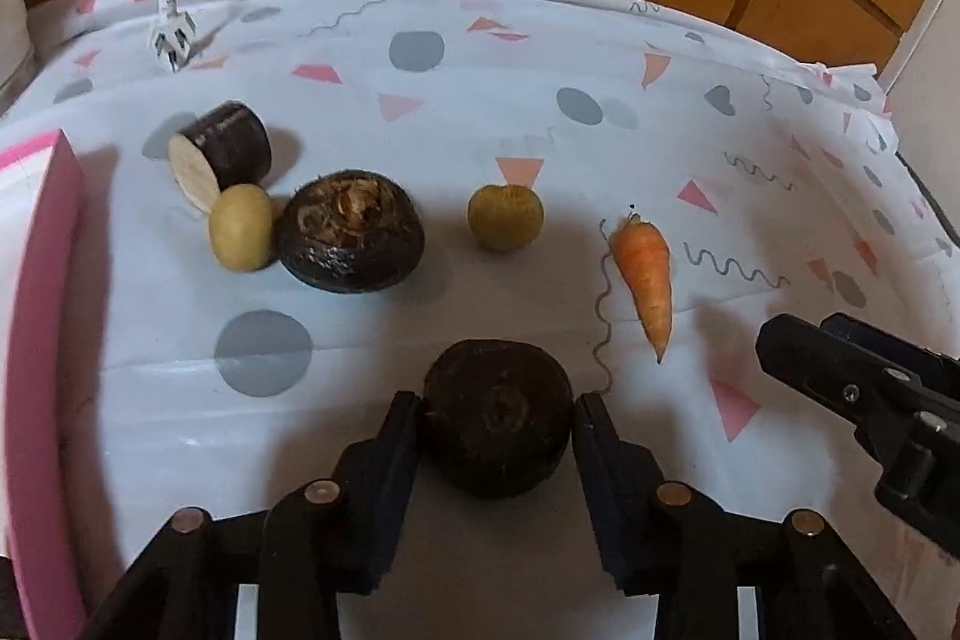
Image question: is the carrot up or down from the loose plug?
Answer: down
compared to the small yellow potato, is the loose plug farther from or closer to the camera?
Answer: farther
Which horizontal direction does the small yellow potato take toward the greenish-brown round fruit at <505, 218> in this image, right or left?
Answer: right
The greenish-brown round fruit at <505, 218> is where the loose plug has to end up. Which way does it move, left or right?
Answer: right
Looking at the frame, which way is the loose plug from the greenish-brown round fruit at <505, 218>, up or down?
Answer: up
Fingers open to 5.6 centimetres. Is the greenish-brown round fruit at <505, 218> narrow enough for them? True or false?
Answer: true
